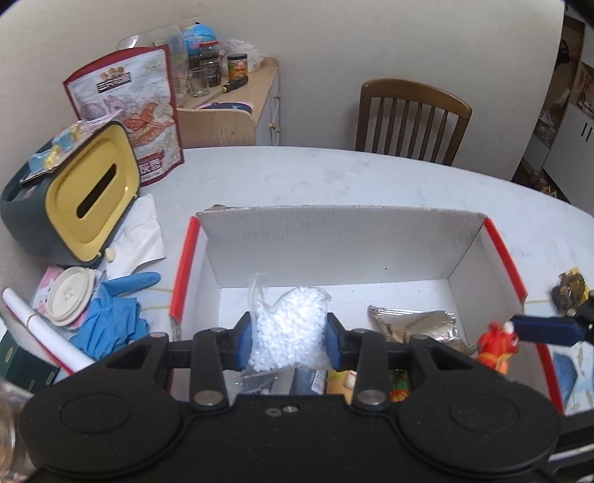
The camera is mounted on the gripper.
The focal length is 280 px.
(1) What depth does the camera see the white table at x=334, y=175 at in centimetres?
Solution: 42.9
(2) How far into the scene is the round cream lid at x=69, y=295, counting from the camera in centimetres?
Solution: 24.8
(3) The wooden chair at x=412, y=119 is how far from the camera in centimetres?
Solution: 91.7
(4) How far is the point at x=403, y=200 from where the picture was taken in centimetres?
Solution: 39.4
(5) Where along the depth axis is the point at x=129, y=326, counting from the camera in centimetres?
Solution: 23.8
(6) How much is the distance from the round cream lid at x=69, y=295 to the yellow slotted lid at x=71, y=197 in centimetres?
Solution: 11.6
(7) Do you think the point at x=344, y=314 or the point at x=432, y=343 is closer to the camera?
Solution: point at x=432, y=343
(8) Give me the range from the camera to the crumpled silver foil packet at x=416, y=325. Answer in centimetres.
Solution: 22.3
